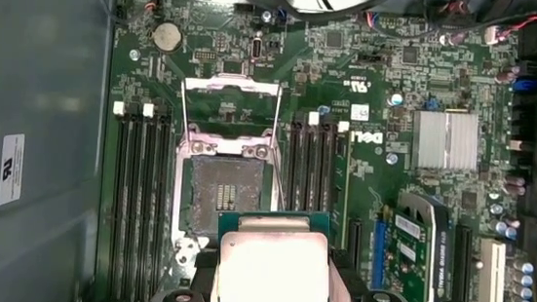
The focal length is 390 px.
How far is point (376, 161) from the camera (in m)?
0.287
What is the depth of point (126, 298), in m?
0.275
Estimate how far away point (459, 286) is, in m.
0.281
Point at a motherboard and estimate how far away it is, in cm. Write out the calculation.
Position in the image: (246, 108)
Edges: (104, 149), (508, 173)
Span in the image = sqrt((508 - 104)^2 + (173 - 149)^2) = 405 px
Real span ≈ 30.1 cm
Depth = focal length * real span / span in the image = 390 * 30.1 / 405 = 29.0 cm
